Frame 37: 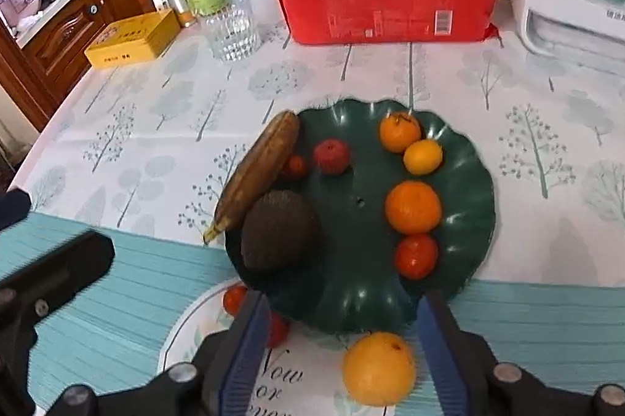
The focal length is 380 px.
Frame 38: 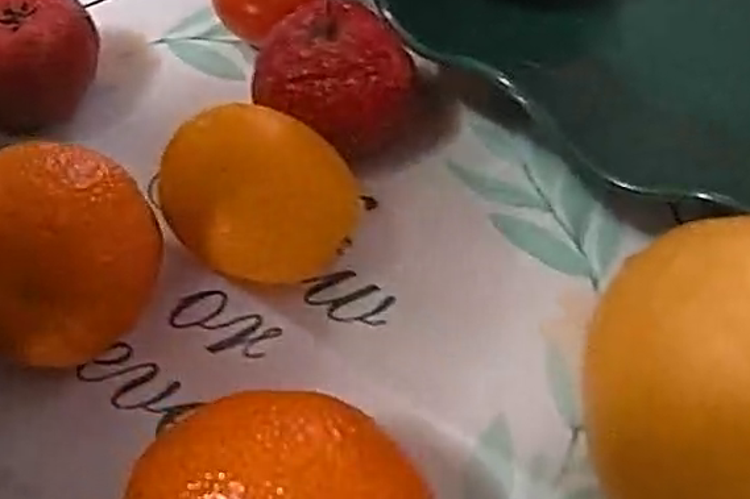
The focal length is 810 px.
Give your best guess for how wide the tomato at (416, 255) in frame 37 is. 0.034 m
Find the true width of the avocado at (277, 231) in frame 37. About 0.061 m across.
